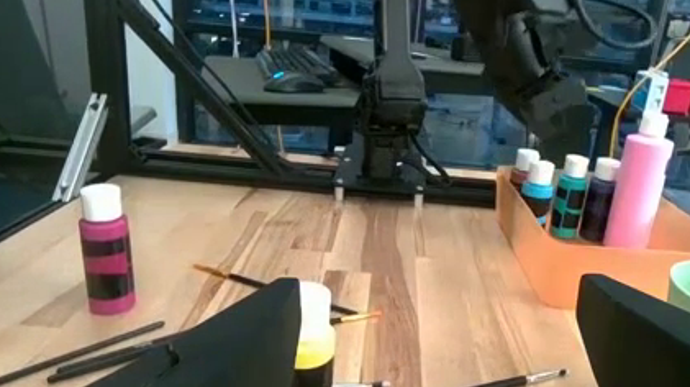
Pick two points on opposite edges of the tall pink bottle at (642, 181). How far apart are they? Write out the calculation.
Real size ≈ 4.6 cm
Edge pixels: (619, 176), (662, 186)
Size in pixels = sqrt((662 - 619)^2 + (186 - 176)^2) = 44 px
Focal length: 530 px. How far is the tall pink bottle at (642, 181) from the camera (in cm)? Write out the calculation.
Distance = focal length * real size / size in pixels = 530 * 4.6 / 44 = 55.4 cm
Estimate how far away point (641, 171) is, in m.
0.584
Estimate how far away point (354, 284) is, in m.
0.500
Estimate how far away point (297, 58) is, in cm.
138.0
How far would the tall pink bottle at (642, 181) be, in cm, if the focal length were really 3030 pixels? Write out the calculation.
Distance = focal length * real size / size in pixels = 3030 * 4.6 / 44 = 316.8 cm
